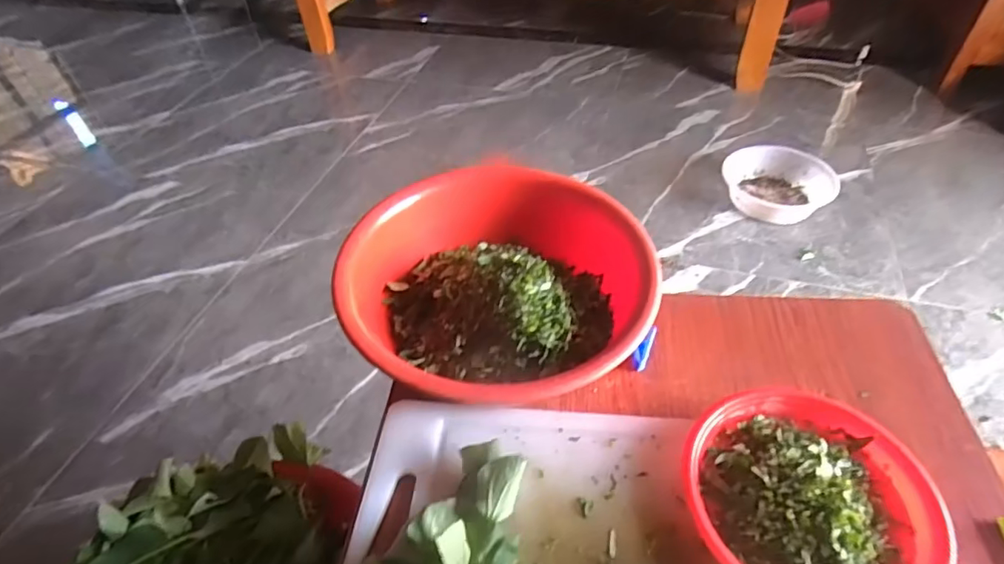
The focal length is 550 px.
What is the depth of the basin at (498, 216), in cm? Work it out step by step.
Opposite edges: (332, 278), (662, 278)
Real size: about 36.1 cm
Size in the image = 662 - 332 = 330 px
Depth = focal length * real size / size in the image = 550 * 36.1 / 330 = 60.2 cm
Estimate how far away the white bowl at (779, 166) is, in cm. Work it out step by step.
Opposite edges: (721, 166), (838, 194)
Real size: about 34.4 cm
Size in the image = sqrt((838 - 721)^2 + (194 - 166)^2) = 120 px
Depth = focal length * real size / size in the image = 550 * 34.4 / 120 = 157.7 cm
